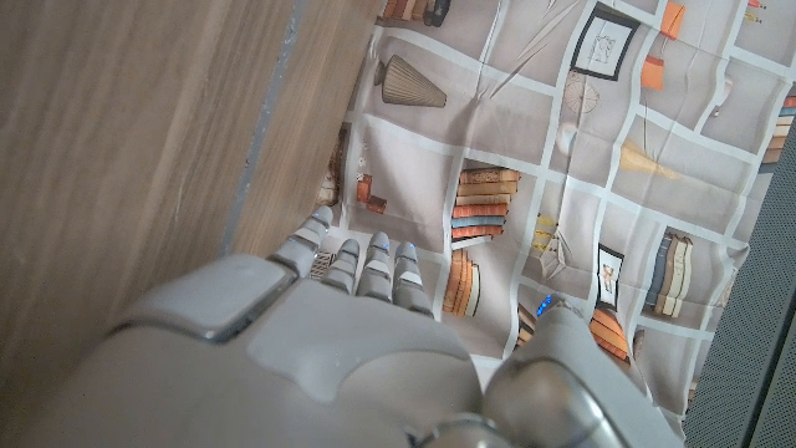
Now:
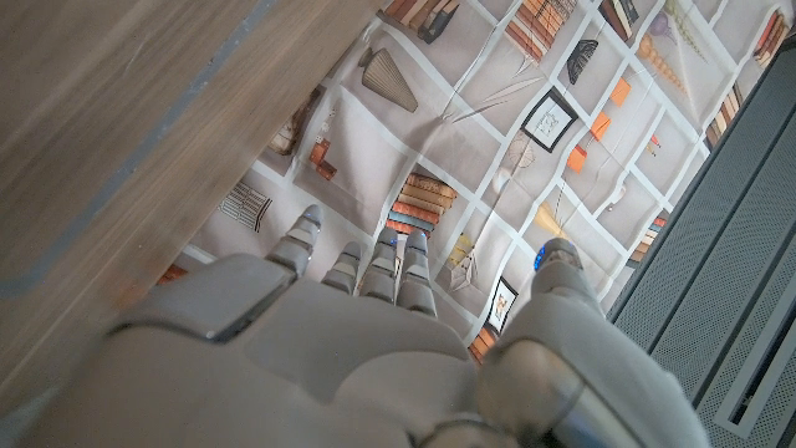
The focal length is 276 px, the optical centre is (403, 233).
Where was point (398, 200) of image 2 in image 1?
[457, 205]
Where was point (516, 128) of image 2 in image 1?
[566, 71]
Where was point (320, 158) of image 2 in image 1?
[367, 195]
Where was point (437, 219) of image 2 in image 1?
[506, 209]
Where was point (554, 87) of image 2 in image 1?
[598, 3]
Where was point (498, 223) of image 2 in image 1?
[577, 187]
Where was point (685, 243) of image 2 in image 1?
out of view
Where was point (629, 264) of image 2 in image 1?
[764, 169]
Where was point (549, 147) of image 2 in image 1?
[612, 75]
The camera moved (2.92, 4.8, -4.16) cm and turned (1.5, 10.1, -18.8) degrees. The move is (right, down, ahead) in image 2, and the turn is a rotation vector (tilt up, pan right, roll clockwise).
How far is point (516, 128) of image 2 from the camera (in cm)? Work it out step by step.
Same point in image 1: (566, 71)
Lens distortion: small, but non-square pixels can throw off triangulation
Depth ≈ 62.4 cm
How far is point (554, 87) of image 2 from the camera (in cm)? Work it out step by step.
Same point in image 1: (598, 3)
Lens distortion: small, but non-square pixels can throw off triangulation
Depth ≈ 62.2 cm
